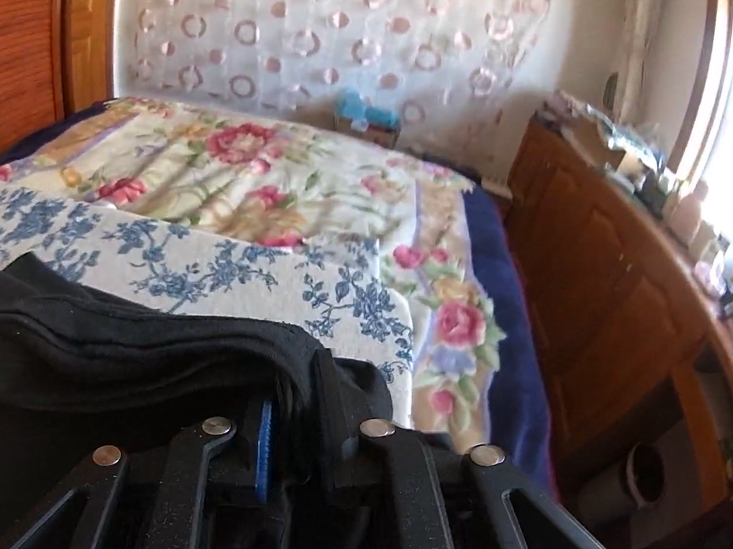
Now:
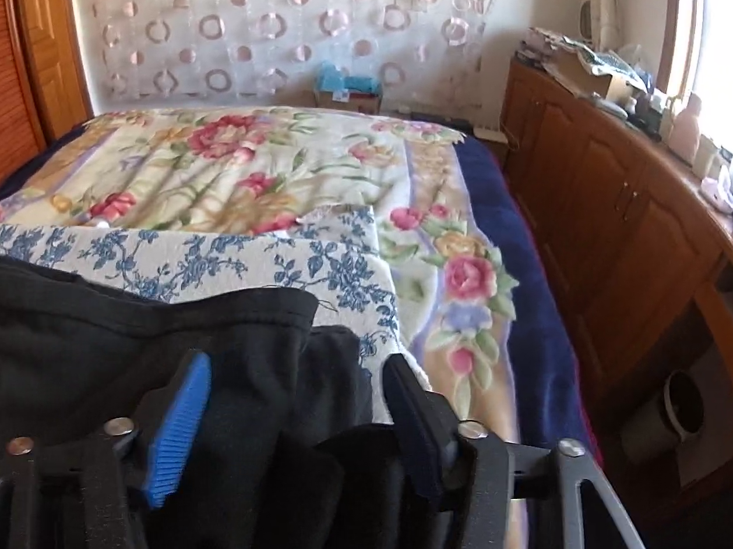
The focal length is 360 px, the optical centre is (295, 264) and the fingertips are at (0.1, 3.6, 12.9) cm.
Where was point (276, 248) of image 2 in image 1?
[306, 268]
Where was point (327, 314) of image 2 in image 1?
[350, 338]
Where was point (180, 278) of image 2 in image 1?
[210, 280]
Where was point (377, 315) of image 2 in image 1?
[395, 347]
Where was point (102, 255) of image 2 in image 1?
[129, 241]
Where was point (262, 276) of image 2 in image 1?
[291, 292]
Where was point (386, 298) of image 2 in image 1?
[404, 332]
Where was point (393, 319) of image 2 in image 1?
[409, 352]
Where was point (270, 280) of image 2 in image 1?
[299, 298]
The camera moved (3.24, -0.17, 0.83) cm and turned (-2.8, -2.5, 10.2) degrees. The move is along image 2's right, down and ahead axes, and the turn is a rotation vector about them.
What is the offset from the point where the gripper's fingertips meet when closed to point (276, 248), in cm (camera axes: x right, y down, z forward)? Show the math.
Same point in image 1: (306, 268)
Lens distortion: small
With the camera's turn undone = (306, 268) rotated by (2.8, 2.5, -10.2) degrees = (321, 247)
Parallax in x = 321 - 276 = 45 px
Pixels from centre = 321 - 295 = 26 px
Depth = (focal length · move right - pixels from centre · move ahead) / parallax = (360 · 3.24 - 26 · 0.83) / 45 = (1166.4 - 21.58) / 45 = 1144.82 / 45 = 25.4 cm
Right of the camera = (x - centre x) · depth / focal length = (276 - 295) · 25.4 / 360 = -1.3 cm
Down from the camera = (y - centre y) · depth / focal length = (248 - 264) · 25.4 / 360 = -1.1 cm
From the fingertips = (right, down, depth) - fingertips = (-1.3, -1.1, 25.4) - (0.1, 3.6, 12.9) = (-1.4, -4.7, 12.5) cm
Between the fingers? no
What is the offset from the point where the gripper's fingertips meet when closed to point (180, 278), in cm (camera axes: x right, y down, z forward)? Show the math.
Same point in image 1: (210, 280)
Lens distortion: small
With the camera's turn undone = (210, 280) rotated by (2.8, 2.5, -10.2) degrees = (229, 276)
Parallax in x = 229 - 180 = 49 px
Pixels from centre = 229 - 295 = -66 px
Depth = (focal length · move right - pixels from centre · move ahead) / parallax = (360 · 3.24 - (-66) · 0.83) / 49 = (1166.4 - (-54.78)) / 49 = 1221.18 / 49 = 24.9 cm
Right of the camera ≈ -8.2 cm
Down from the camera ≈ 1.0 cm
From the fingertips = (right, down, depth) - fingertips = (-8.2, 1.0, 24.9) - (0.1, 3.6, 12.9) = (-8.3, -2.6, 12.0) cm
Between the fingers? no
